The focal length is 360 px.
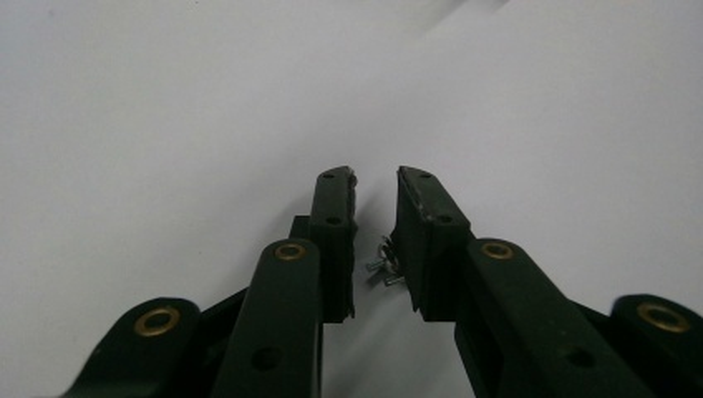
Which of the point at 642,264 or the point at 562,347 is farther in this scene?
the point at 642,264

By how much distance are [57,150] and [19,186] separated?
0.052ft

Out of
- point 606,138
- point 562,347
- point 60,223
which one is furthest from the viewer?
point 606,138

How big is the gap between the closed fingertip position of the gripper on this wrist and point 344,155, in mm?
25

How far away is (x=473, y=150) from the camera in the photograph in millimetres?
129

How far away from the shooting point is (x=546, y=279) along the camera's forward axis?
0.065 meters

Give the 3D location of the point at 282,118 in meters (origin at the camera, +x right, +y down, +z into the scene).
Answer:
(-0.025, -0.029, 0.130)

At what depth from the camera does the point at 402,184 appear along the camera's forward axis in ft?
0.316

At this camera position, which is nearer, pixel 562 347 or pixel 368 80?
pixel 562 347

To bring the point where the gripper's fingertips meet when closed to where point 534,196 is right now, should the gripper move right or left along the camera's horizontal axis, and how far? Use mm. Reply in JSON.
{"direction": "right", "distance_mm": 53}

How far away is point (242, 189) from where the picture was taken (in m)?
0.119

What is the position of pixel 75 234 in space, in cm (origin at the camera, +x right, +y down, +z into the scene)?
(-8.6, 1.1, 11.1)

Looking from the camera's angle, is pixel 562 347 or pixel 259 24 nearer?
pixel 562 347

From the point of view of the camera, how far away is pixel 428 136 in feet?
0.425

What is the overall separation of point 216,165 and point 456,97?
0.300 feet

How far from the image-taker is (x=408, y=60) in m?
0.142

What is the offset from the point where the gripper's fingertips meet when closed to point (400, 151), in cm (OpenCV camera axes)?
(0.7, -1.9, 1.5)

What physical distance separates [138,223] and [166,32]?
80 millimetres

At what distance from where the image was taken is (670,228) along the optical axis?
12.2 centimetres

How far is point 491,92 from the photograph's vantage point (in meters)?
0.139

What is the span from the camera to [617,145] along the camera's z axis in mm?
133

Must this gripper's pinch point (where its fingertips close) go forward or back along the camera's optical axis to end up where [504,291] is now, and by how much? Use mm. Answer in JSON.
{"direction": "back", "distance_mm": 50}

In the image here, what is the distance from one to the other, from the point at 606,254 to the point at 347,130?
96 millimetres

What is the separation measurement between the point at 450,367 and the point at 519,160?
7.4 cm

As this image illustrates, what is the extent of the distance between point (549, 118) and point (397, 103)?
58 mm

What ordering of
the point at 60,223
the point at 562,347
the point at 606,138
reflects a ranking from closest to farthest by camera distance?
1. the point at 562,347
2. the point at 60,223
3. the point at 606,138

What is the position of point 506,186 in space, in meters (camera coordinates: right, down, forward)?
(0.053, -0.004, 0.124)
